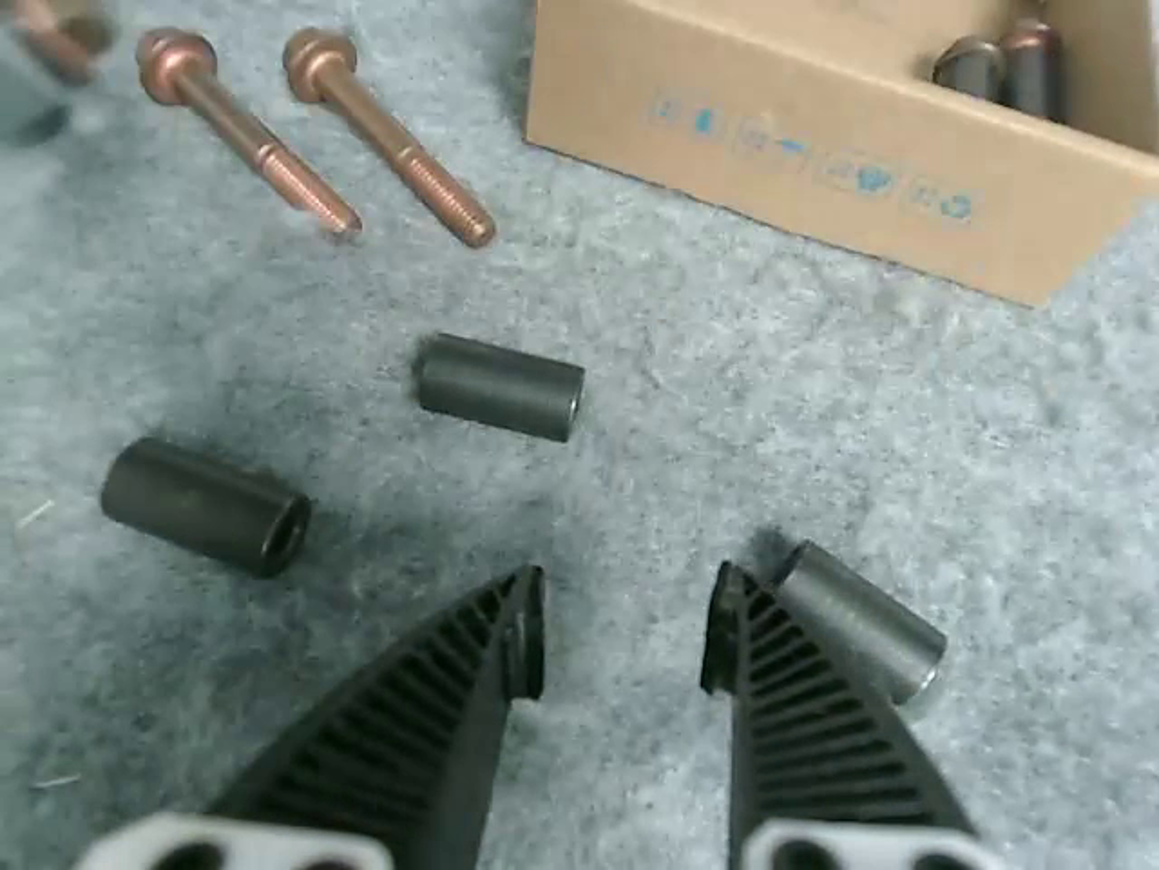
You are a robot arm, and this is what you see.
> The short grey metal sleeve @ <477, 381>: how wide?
The short grey metal sleeve @ <477, 381>: about 17 millimeters.
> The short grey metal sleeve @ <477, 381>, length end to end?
I'd put the short grey metal sleeve @ <477, 381> at 35 millimeters.
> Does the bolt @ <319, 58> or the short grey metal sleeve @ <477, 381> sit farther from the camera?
The bolt, it's more distant.
